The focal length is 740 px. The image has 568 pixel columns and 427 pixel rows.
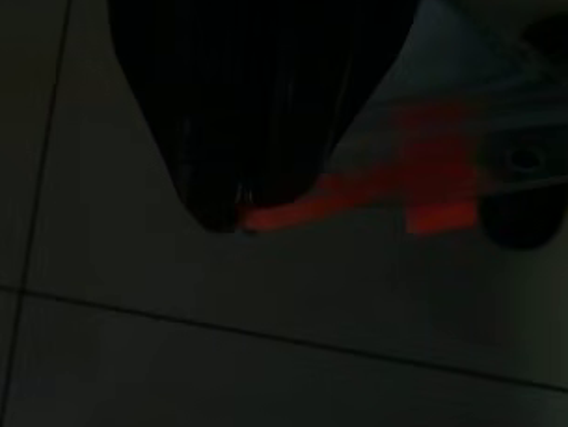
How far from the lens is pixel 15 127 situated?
0.66 meters

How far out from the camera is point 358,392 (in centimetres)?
68.0

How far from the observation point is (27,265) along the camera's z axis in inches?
25.83

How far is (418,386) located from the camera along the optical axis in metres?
0.69

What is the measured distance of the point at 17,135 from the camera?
660 millimetres

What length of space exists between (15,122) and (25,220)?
0.09 meters

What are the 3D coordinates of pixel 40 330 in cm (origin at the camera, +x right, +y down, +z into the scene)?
(-22.6, 10.8, 65.5)

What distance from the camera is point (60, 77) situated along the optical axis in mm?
667

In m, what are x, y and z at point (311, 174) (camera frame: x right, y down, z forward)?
(0.003, -0.004, 0.086)

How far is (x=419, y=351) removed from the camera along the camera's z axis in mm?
687

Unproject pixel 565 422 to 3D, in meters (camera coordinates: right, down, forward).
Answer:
(0.256, 0.192, 0.697)

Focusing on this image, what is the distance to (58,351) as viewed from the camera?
2.154 ft

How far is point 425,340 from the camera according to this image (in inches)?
27.06

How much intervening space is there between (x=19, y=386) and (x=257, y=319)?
232mm

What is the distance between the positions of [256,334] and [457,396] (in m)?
0.19
